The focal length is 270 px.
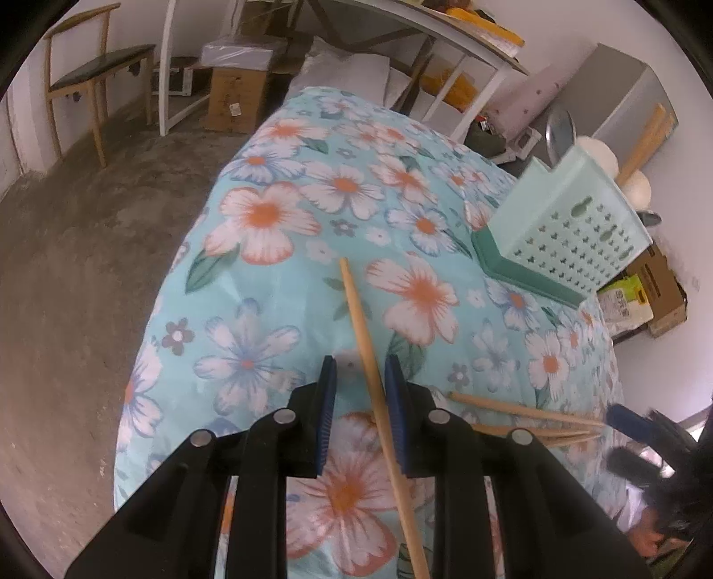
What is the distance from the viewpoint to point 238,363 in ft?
0.355

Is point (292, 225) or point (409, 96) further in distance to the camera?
point (409, 96)

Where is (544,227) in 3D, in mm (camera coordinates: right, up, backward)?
(152, 59, -179)

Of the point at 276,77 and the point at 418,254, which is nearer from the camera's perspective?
the point at 418,254

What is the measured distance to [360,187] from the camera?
19.7 centimetres

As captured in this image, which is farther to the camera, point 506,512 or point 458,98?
point 458,98

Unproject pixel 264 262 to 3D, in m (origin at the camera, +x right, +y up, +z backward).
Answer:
(-0.047, 0.019, -0.132)

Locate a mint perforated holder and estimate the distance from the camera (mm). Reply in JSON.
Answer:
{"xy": [574, 230], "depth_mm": 173}

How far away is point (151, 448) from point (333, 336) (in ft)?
0.334

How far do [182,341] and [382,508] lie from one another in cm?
11.7

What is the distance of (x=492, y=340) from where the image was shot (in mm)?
178

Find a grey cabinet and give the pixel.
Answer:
[633, 98]

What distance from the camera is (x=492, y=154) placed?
161.5 centimetres

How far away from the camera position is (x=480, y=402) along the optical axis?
142mm

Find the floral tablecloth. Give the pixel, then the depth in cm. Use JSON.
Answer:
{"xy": [275, 222], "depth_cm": 14.6}

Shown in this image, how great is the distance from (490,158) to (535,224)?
198.9 centimetres

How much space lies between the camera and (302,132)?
0.211 meters

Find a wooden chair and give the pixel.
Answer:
(89, 75)

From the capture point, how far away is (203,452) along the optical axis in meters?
0.061

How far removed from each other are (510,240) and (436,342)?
0.120 m

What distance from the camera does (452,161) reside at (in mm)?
312

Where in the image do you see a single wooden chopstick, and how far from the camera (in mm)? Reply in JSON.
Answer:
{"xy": [362, 337], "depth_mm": 127}
